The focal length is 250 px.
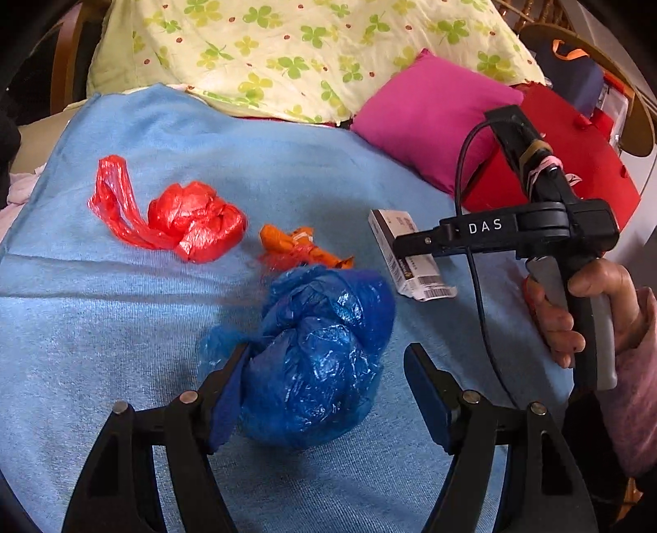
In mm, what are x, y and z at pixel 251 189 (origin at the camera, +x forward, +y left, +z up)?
(254, 83, 100)

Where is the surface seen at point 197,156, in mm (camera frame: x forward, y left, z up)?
(284, 179, 172)

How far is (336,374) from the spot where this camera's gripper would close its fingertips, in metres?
0.039

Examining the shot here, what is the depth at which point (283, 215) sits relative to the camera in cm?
23.8

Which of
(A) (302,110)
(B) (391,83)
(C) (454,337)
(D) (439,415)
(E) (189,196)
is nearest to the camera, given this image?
(D) (439,415)

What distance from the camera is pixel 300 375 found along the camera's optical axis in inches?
3.43

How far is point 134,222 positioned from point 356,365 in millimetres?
166

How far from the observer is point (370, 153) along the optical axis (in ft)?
1.571

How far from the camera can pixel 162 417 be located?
0.207ft

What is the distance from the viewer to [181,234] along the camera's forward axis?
156mm

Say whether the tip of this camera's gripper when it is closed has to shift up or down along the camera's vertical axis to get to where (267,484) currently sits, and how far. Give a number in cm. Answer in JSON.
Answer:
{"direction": "down", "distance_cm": 6.7}

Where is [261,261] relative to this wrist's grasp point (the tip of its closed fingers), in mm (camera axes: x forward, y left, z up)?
(62, 51, 50)

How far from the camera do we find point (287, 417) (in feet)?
0.278

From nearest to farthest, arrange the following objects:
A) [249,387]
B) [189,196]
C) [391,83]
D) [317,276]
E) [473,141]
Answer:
[249,387]
[317,276]
[189,196]
[473,141]
[391,83]

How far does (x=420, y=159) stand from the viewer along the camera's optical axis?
46.0 cm

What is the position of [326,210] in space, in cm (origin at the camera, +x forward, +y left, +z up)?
(26.3, 0.2, 7.5)

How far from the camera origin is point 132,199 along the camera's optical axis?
0.410ft

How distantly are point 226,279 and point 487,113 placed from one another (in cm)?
22.8

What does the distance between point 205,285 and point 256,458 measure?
0.388 ft

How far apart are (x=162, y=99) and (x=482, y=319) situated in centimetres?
59.2

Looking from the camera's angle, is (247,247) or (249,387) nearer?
(249,387)

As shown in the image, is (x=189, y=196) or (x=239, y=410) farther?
(x=189, y=196)

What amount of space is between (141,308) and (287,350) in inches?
4.48

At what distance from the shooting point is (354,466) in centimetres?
11.0

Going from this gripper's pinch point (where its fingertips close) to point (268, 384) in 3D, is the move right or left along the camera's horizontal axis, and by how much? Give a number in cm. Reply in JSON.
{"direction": "left", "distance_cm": 2.2}

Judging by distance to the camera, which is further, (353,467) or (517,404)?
(517,404)

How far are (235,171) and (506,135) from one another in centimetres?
28.2
